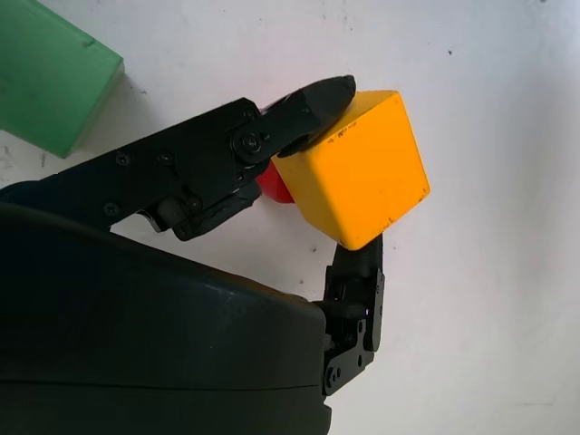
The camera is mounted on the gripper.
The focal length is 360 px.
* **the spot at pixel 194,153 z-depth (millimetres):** 83
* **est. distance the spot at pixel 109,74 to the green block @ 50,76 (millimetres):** 20
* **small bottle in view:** no
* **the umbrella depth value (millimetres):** no umbrella in view
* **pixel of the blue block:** not in frame
